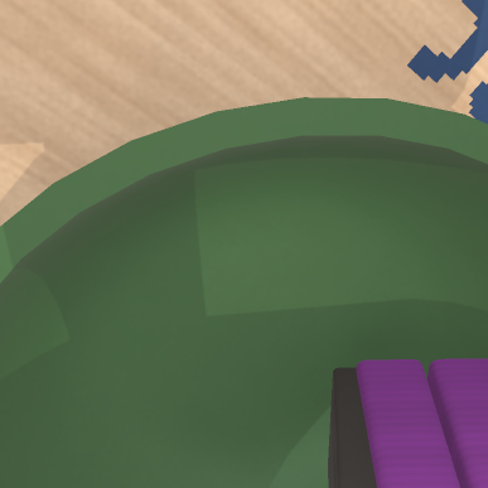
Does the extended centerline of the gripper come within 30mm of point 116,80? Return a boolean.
False

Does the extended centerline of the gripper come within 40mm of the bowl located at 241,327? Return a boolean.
True

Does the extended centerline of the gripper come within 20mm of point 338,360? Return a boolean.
True

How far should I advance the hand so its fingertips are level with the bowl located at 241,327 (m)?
0.006m.

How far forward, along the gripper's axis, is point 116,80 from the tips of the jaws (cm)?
0.8cm.

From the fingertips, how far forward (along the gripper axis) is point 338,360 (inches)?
0.3in.

